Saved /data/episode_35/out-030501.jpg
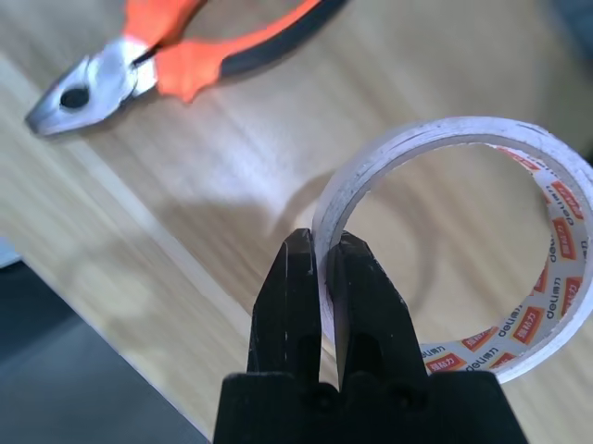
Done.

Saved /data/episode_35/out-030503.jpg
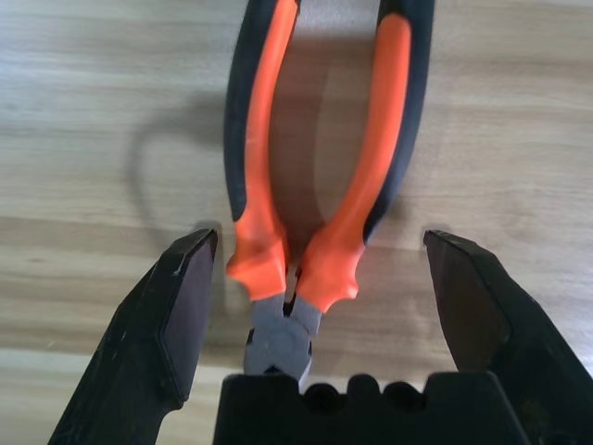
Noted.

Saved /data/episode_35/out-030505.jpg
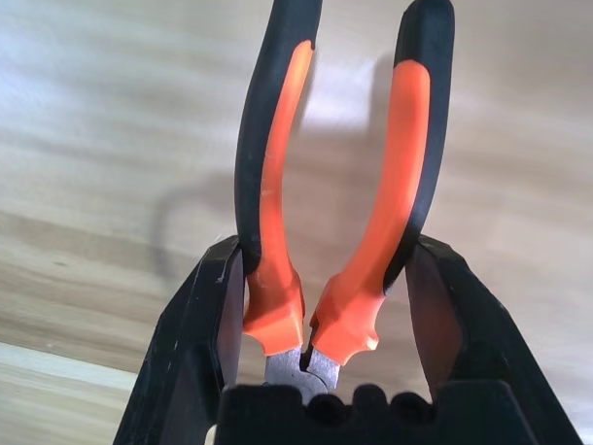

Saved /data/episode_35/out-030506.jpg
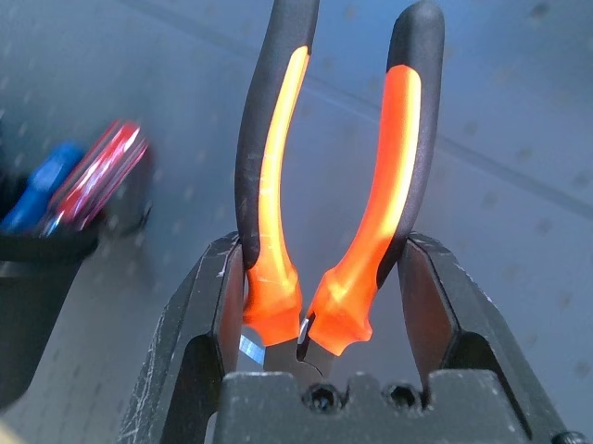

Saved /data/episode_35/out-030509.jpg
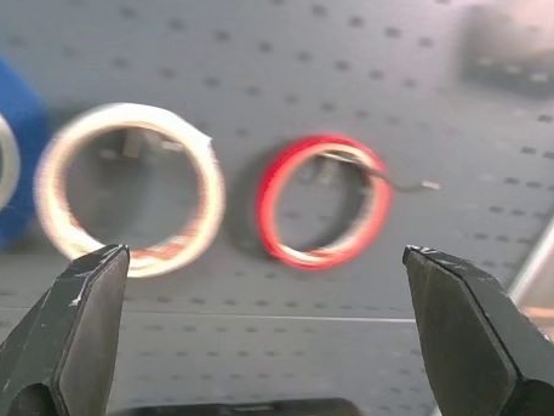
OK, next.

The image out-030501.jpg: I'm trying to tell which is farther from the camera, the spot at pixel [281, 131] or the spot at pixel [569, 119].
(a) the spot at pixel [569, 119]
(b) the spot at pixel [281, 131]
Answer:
(a) the spot at pixel [569, 119]
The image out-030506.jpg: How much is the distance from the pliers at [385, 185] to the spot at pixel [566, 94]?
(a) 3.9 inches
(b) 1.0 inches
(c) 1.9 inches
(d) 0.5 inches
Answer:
(a) 3.9 inches
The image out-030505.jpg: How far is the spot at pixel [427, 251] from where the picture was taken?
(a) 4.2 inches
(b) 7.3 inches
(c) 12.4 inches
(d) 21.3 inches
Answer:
(a) 4.2 inches
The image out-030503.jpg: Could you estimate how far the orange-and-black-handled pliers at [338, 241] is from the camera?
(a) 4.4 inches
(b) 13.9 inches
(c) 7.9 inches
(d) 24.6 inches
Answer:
(a) 4.4 inches
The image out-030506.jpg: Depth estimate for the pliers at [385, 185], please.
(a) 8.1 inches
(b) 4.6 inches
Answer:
(b) 4.6 inches
